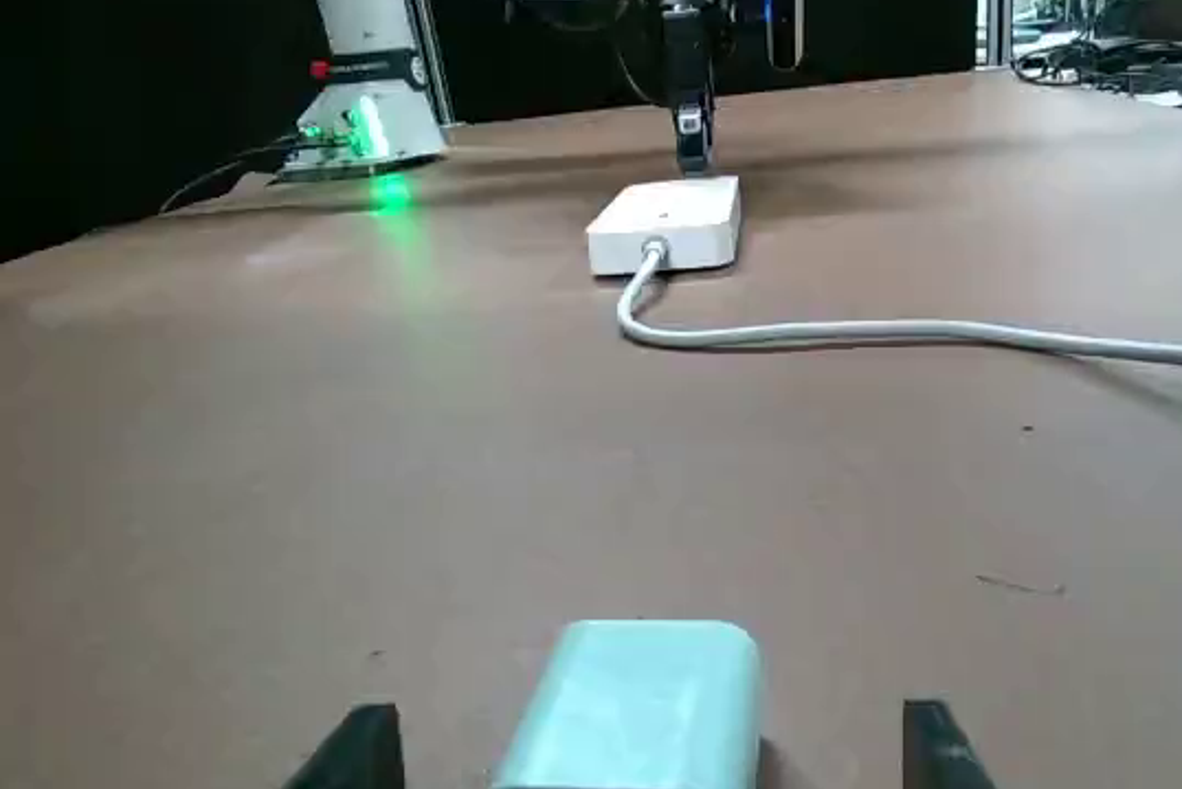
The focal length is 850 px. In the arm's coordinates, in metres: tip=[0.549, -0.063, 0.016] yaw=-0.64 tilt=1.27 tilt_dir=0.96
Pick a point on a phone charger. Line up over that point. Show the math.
Phone charger: pixel (695, 212)
Spot straight below the gripper: (659, 710)
Offset right in the image ≈ 0.001 m
Offset up in the image ≈ 0.409 m
Image right, in the arm's axes = (cos(yaw), sin(yaw)) = (cos(-0.64), sin(-0.64)) = (0.802, -0.597)
Image up, in the arm's axes = (-sin(yaw), cos(yaw)) = (0.597, 0.802)
Move = offset right × image right + offset up × image up = 0.001 × (0.802, -0.597) + 0.409 × (0.597, 0.802) = (0.245, 0.327) m
Goal = tip + move = (0.549, -0.063) + (0.245, 0.327) = (0.794, 0.264) m
Distance to move = √(0.245² + 0.327²) = 0.409 m
Lined up to begin with (within 0.02 m)? 0.409 ≥ 0.02, so no
